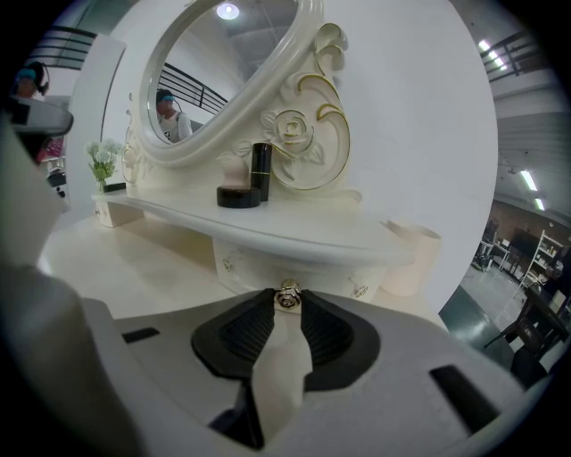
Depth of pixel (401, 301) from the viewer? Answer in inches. roughly 5 inches
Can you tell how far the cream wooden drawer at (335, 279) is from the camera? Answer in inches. roughly 4 inches
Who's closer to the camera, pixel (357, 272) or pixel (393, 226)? pixel (357, 272)
